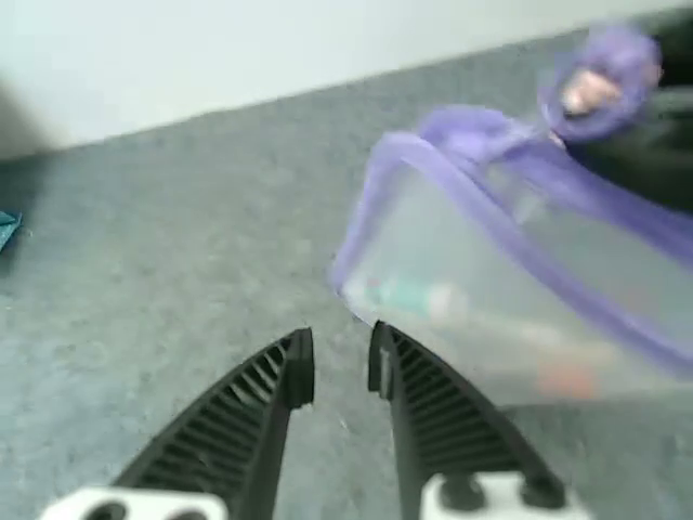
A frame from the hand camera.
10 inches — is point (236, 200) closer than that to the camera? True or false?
False.
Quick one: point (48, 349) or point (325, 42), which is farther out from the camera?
I think point (325, 42).
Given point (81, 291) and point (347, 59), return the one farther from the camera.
Looks like point (347, 59).
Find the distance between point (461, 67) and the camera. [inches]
16.3 inches from the camera.
